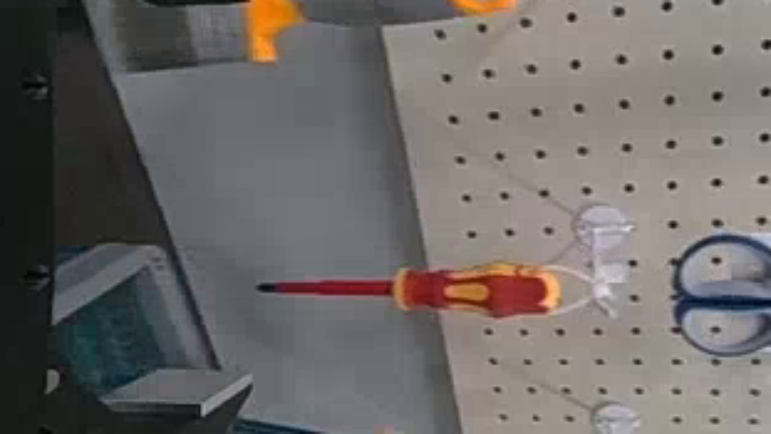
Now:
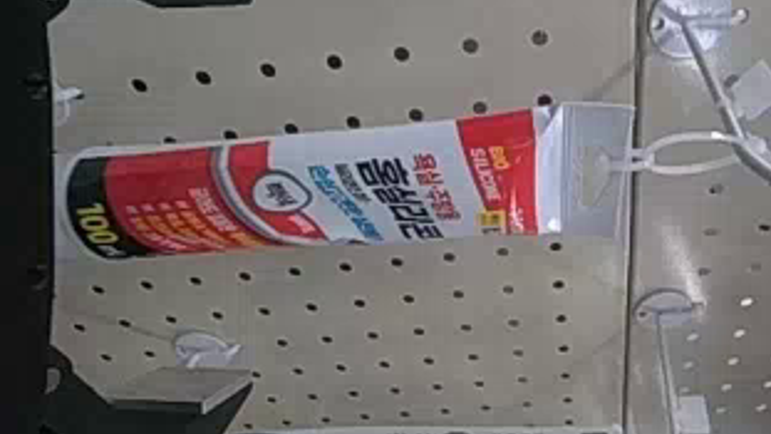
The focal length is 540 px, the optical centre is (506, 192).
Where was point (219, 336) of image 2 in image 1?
[621, 209]
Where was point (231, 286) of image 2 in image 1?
[655, 154]
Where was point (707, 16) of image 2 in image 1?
out of view
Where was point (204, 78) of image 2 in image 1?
out of view
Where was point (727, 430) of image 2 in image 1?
out of view
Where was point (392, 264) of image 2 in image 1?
out of view
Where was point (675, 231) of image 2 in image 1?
out of view
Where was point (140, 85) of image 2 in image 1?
out of view
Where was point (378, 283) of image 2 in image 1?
out of view
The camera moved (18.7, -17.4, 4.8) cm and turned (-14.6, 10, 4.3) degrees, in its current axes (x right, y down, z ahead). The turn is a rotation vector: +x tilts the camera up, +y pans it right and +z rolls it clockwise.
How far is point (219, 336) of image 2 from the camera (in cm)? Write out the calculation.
Match in image 1: (621, 209)
Lens distortion: small
Corrected for the turn = (621, 209) rotated by (14.6, -10, -4.3) degrees = (522, 65)
Parallax in x = 522 - 219 = 303 px
Pixels from centre = 522 - 506 = 16 px
Depth = (focal length * move right - pixels from centre * move ahead) / parallax = (540 * 18.7 - 16 * 4.8) / 303 = (10098 - 76.8) / 303 = 10021.2 / 303 = 33.1 cm
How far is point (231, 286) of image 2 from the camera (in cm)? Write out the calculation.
Match in image 1: (655, 154)
Lens distortion: small
Corrected for the turn = (655, 154) rotated by (14.6, -10, -4.3) degrees = (554, 5)
Parallax in x = 554 - 231 = 323 px
Pixels from centre = 554 - 506 = 48 px
Depth = (focal length * move right - pixels from centre * move ahead) / parallax = (540 * 18.7 - 48 * 4.8) / 323 = (10098 - 230.4) / 323 = 9867.6 / 323 = 30.5 cm
